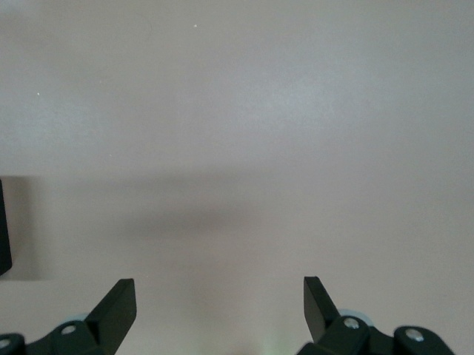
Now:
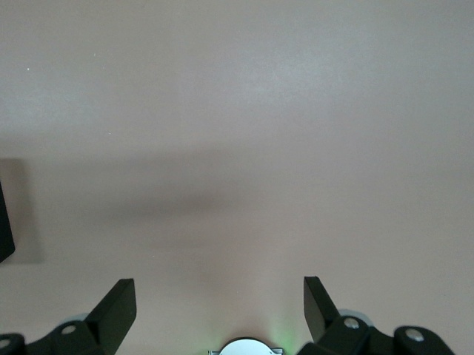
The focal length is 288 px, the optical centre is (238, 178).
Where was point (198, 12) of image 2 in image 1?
[197, 45]
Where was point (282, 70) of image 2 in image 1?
[276, 99]
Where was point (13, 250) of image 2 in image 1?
[10, 266]
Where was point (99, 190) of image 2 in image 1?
[98, 209]
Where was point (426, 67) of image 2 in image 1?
[414, 99]
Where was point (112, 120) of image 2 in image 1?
[114, 142]
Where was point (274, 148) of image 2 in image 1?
[268, 173]
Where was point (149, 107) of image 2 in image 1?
[149, 131]
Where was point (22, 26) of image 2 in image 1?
[36, 56]
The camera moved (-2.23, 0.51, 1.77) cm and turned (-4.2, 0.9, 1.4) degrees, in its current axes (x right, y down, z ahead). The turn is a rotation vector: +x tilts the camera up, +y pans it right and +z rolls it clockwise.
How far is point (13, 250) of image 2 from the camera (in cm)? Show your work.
In image 1: (10, 266)
Lens distortion: small
With the camera's turn undone = (10, 266) rotated by (4.2, -0.9, -1.4) degrees = (9, 250)
Parallax in x = 9 - 13 = -4 px, too small to triangulate
Depth ≈ 67.0 cm
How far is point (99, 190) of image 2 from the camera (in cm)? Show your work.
In image 1: (98, 209)
Lens distortion: small
With the camera's turn undone = (98, 209) rotated by (4.2, -0.9, -1.4) degrees = (94, 191)
Parallax in x = 94 - 99 = -5 px, too small to triangulate
Depth ≈ 63.2 cm
